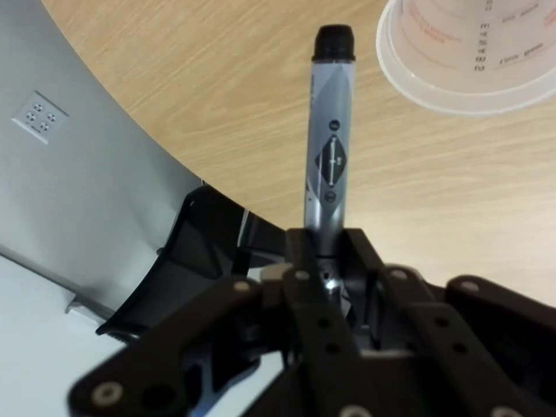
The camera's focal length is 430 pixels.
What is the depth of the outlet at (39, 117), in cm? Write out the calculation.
True size ~ 12.2 cm
Edge pixels: (29, 132), (51, 101)
Size in the image = sqrt((51 - 29)**2 + (132 - 101)**2) = 38 px
Distance = focal length * true size / size in the image = 430 * 12.2 / 38 = 138.1 cm
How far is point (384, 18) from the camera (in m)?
0.198
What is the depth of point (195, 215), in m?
1.336
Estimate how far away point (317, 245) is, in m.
0.159
